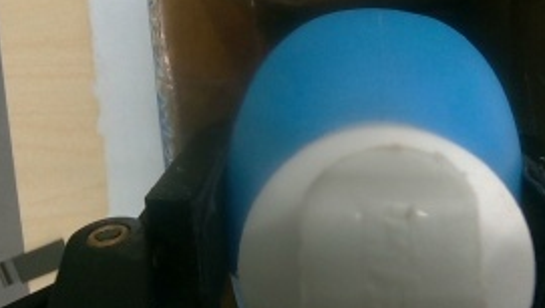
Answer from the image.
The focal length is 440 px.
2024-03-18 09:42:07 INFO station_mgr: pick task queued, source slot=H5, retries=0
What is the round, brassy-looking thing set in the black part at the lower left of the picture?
A screw or metal fastener
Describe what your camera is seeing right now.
A blue object with a rounded top and a big white end fills much of the view, close to the camera and a little blurry. Black gripper parts are visible around it, and a brown, shiny area lies behind it. On the left there is a pale strip and a light wood-look surface.
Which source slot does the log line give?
Slot H5
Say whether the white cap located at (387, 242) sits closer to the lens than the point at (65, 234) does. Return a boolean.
True
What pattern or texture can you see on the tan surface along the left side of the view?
It has a light wood-grain look.
